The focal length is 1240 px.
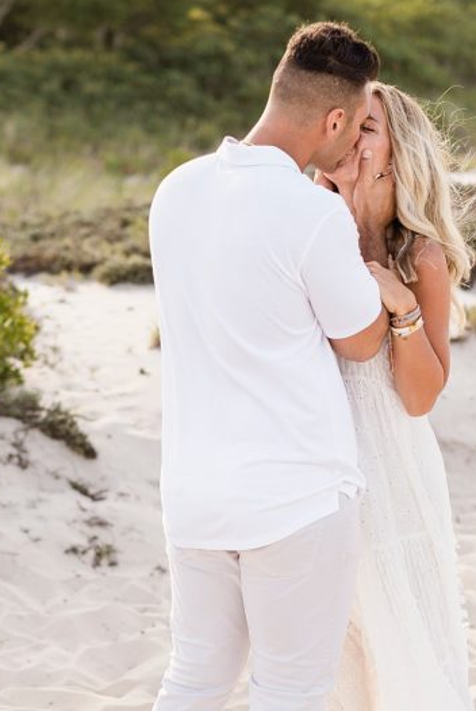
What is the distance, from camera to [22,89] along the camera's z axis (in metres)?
23.1

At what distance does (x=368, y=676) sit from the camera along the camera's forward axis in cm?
384

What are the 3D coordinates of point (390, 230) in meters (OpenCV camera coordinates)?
(0.45, -0.37, 3.70)

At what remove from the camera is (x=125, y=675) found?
5.31m

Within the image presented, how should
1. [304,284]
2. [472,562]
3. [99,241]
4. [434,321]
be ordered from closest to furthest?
1. [304,284]
2. [434,321]
3. [472,562]
4. [99,241]

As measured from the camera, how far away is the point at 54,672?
527 cm

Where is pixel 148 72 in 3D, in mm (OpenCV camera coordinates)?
(-1857, -5844, 25697)

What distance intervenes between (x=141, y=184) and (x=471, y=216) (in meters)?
12.0

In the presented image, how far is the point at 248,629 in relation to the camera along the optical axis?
332 centimetres

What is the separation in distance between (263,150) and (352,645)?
164cm

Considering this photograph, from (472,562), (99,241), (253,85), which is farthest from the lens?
(253,85)

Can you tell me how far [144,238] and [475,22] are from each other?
2139 centimetres

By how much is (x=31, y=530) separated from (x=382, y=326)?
147 inches

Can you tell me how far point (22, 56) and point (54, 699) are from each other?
70.6ft

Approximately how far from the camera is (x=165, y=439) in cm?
331

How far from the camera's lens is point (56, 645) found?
218 inches

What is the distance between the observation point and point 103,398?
26.7ft

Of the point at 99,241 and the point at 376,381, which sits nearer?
the point at 376,381

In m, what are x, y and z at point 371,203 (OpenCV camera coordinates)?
(0.39, -0.44, 3.61)

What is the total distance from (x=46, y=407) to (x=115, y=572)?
159 cm

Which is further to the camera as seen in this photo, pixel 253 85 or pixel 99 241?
pixel 253 85

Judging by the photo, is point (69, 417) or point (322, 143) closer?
point (322, 143)

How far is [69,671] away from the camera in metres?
5.28
